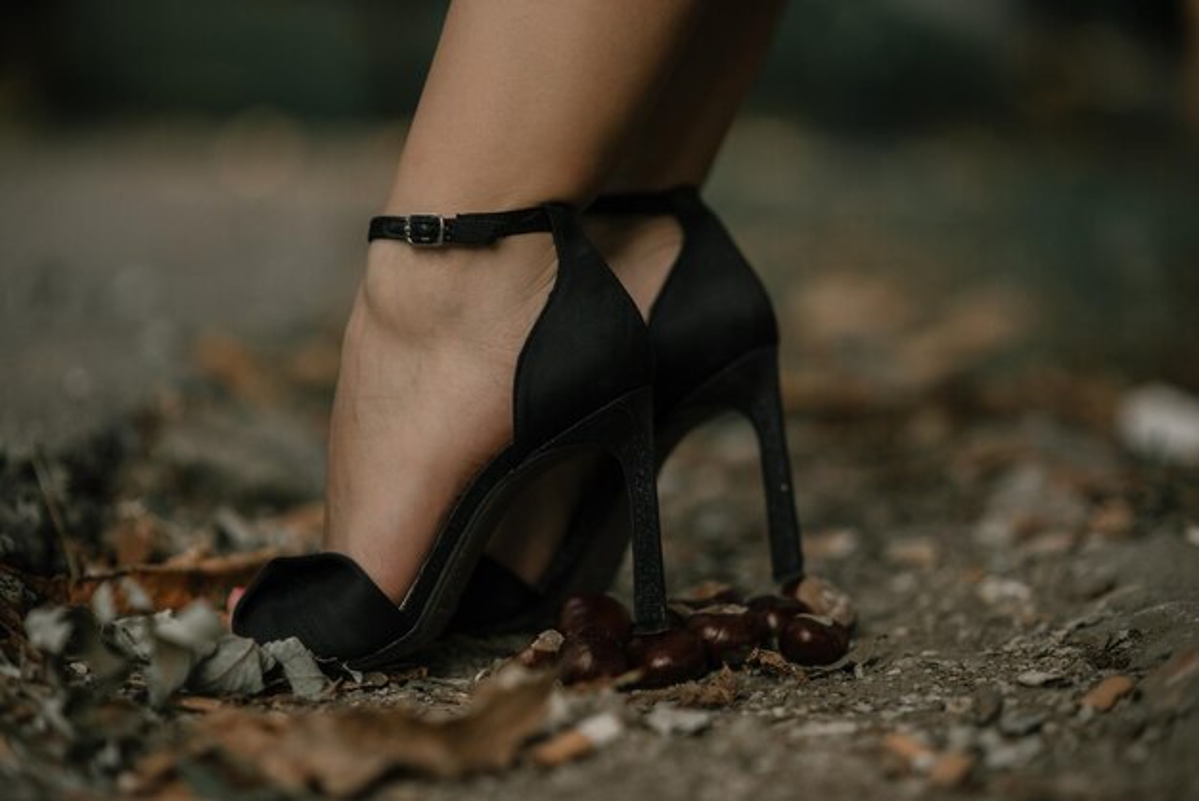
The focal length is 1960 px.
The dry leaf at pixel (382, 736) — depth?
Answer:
approx. 73.2 centimetres
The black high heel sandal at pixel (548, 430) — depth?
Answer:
approx. 88.6 centimetres
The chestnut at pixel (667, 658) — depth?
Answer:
approx. 85.0 centimetres
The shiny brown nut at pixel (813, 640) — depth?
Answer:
approx. 87.9 centimetres
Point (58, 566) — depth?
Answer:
approx. 96.3 centimetres
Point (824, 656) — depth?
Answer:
approx. 88.3 centimetres
